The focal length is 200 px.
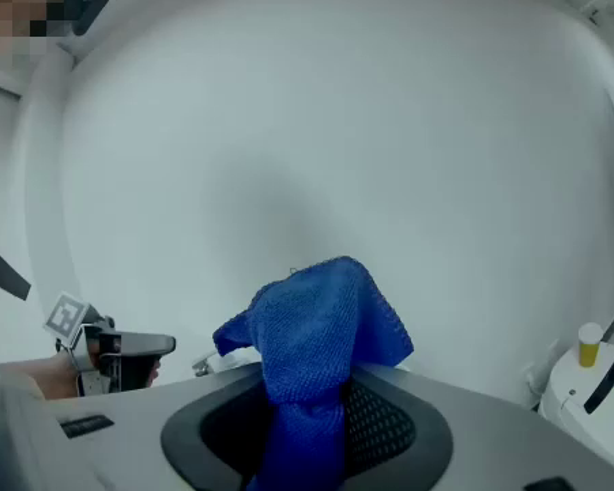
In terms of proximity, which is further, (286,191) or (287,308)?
(286,191)

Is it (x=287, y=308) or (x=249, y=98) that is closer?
(x=287, y=308)

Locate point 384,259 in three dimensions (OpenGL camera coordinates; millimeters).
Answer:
(241, -41, -616)

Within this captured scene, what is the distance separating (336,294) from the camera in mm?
98

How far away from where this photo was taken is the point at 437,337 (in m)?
0.60

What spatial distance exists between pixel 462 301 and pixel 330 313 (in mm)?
746

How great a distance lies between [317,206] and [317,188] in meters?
0.06

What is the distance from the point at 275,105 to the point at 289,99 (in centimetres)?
5.1

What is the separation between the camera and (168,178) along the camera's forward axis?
2.191 ft

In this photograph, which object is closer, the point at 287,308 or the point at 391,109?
the point at 287,308

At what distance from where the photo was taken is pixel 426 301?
23.77 inches

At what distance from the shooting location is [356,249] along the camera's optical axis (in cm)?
62.1

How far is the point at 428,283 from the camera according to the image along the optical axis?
23.84 inches

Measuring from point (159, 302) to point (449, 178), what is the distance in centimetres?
113.1

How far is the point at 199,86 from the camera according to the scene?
67.5 cm

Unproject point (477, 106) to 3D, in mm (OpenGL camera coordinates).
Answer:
(693, 589, -622)

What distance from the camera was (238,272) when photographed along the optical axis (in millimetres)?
641

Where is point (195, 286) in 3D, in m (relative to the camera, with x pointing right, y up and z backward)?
(-0.385, -0.136, -0.653)

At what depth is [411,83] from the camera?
2.097ft

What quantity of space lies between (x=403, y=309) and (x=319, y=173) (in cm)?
51.3

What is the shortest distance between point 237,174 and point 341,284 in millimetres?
654
